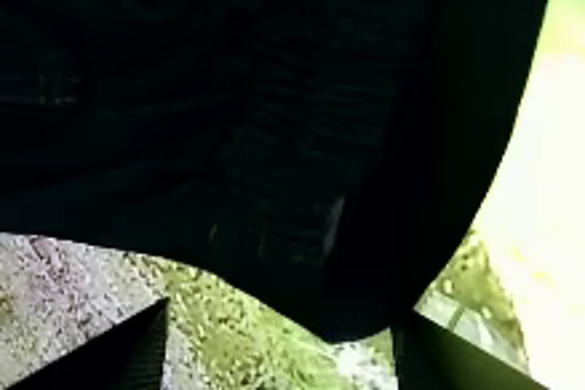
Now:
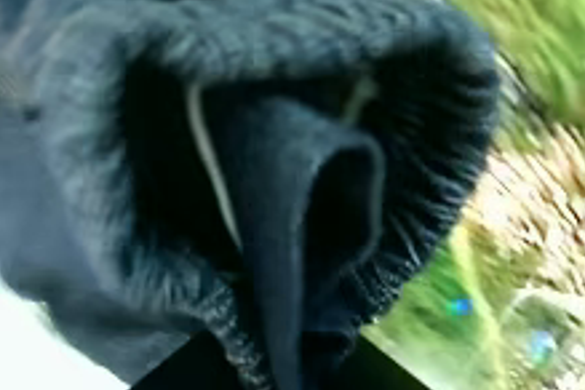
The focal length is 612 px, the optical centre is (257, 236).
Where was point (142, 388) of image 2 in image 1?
on the gripper
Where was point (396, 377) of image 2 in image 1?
on the gripper
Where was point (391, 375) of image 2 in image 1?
on the gripper
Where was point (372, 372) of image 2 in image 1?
on the gripper
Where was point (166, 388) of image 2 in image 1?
on the gripper
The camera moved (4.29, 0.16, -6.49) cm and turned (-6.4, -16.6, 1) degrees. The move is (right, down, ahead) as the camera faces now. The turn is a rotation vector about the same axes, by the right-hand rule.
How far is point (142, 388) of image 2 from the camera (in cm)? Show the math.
Same point in image 1: it moves with the camera, so can't triangulate
Estimated depth ≈ 11.2 cm
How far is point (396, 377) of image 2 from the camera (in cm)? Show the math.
Same point in image 1: it moves with the camera, so can't triangulate
Estimated depth ≈ 11.8 cm
